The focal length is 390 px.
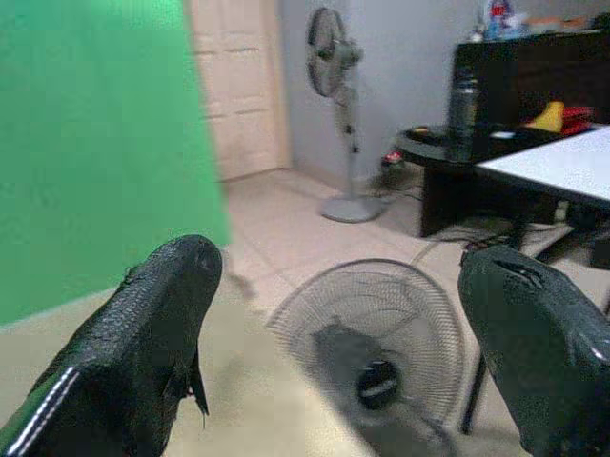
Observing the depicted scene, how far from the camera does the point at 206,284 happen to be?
3.51 inches

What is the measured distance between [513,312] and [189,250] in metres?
0.069

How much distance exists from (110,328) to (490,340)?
0.076 m

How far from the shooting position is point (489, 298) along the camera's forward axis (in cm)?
8.5

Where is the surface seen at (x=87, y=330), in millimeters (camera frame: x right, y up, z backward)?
(-35, -16, -61)

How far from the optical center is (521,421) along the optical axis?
3.09 inches

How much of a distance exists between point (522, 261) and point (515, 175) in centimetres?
62.3

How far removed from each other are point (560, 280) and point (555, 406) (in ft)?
0.073

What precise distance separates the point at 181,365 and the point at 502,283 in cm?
6.7

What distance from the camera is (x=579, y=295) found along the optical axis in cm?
6.9

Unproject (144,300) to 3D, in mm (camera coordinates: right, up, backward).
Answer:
(-29, -12, -67)

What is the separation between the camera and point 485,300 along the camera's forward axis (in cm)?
8.7

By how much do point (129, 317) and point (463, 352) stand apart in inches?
32.44

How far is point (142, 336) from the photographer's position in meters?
0.063

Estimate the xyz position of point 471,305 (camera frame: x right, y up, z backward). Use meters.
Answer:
(0.039, -0.019, -0.093)

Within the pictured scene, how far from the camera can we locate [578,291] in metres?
0.070

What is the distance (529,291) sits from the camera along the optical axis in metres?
0.074

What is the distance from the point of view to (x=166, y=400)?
0.230 ft
